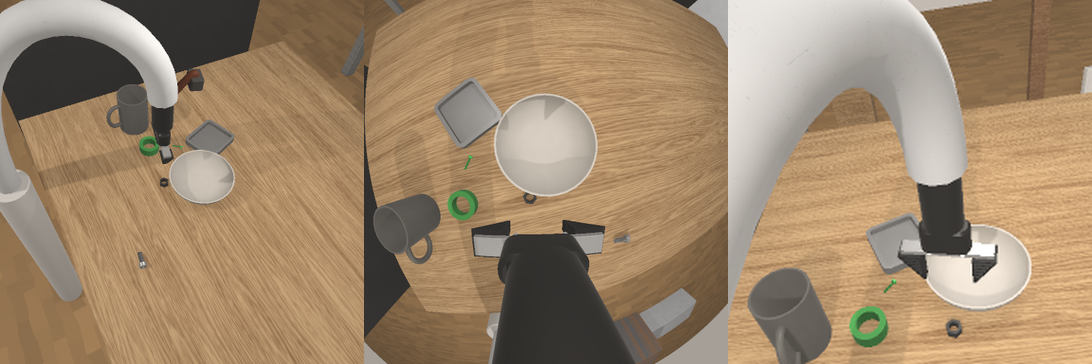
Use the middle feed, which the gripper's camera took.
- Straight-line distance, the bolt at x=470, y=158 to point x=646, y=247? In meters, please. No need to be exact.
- 0.40 m
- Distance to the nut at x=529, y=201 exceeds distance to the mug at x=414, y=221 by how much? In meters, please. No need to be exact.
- 0.09 m
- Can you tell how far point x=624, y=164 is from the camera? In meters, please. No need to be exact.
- 0.29 m
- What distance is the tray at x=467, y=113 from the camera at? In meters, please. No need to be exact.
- 0.25 m
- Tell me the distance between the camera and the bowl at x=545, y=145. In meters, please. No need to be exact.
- 0.27 m
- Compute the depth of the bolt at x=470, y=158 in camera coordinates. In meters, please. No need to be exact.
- 0.26 m
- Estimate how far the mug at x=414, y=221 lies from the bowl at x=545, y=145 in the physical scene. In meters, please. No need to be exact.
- 0.23 m
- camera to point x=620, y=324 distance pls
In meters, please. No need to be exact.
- 1.11 m
